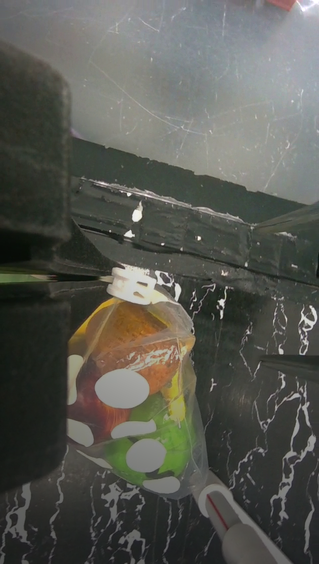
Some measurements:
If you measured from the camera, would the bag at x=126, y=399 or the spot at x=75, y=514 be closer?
The bag at x=126, y=399
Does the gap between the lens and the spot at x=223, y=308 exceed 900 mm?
Nope
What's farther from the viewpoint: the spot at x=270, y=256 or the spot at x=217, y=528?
The spot at x=270, y=256
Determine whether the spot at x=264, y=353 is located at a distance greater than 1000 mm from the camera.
Nope
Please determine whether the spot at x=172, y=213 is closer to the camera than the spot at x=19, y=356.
Nope
